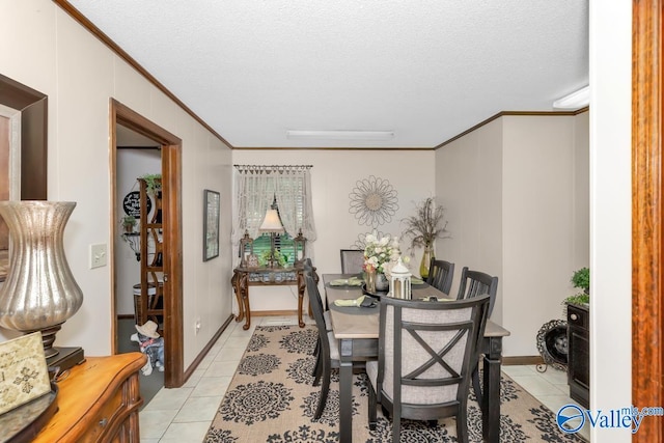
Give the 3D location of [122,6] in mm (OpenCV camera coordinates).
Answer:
(-1029, -1057, 1551)

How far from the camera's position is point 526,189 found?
319 cm

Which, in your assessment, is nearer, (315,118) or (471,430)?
(471,430)

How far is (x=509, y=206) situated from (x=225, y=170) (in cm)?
352

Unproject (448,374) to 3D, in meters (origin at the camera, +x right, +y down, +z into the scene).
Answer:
(0.64, 0.83, 1.72)

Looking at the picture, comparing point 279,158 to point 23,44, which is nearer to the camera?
point 23,44

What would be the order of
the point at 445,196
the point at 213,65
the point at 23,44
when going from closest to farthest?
the point at 23,44 → the point at 213,65 → the point at 445,196

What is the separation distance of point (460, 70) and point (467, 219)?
6.99ft

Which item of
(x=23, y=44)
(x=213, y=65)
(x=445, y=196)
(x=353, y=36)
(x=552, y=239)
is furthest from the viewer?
(x=445, y=196)

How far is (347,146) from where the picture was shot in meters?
4.70

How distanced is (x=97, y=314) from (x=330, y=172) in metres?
3.53

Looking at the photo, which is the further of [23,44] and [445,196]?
[445,196]

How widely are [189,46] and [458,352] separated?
236 centimetres

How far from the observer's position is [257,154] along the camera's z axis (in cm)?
474

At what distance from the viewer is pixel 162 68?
2.21 meters

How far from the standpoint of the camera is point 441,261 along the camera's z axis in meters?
3.26

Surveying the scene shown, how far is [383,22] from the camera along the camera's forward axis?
168 centimetres

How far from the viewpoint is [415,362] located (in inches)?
66.4

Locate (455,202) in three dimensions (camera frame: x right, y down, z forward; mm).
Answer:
(1661, -250, 4223)

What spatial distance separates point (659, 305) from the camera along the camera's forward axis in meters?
0.76

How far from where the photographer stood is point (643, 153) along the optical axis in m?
0.78

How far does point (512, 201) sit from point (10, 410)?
361 centimetres

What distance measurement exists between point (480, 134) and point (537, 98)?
834 millimetres
